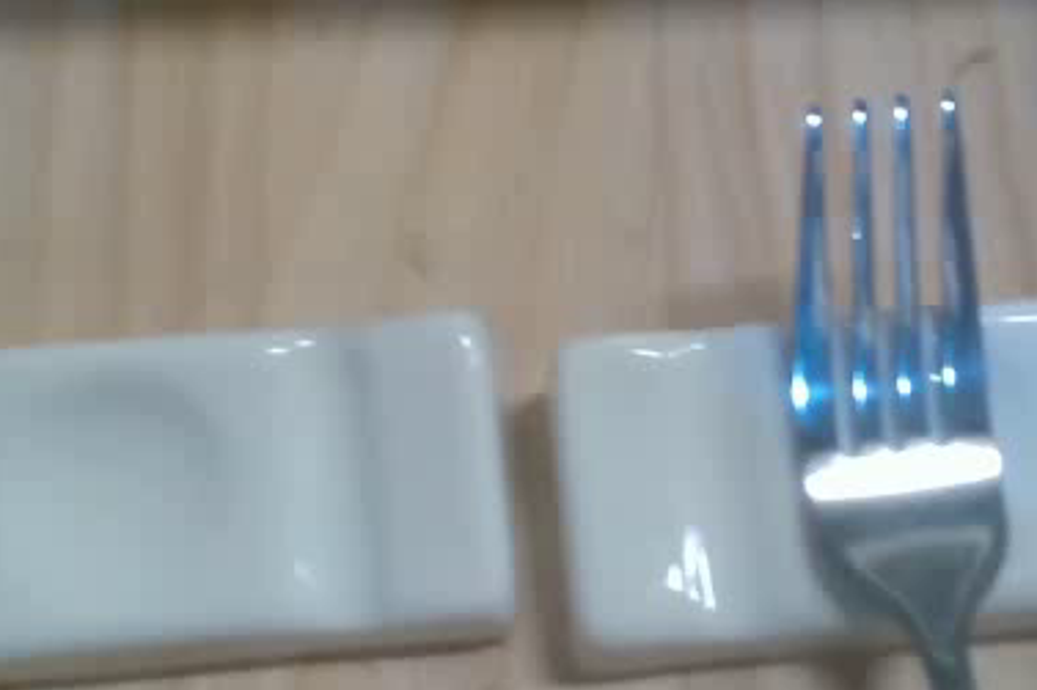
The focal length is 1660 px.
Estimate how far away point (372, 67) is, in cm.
26.0
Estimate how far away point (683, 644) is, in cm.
22.2
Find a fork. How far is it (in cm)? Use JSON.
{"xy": [898, 452], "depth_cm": 21.9}
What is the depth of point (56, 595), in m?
0.220
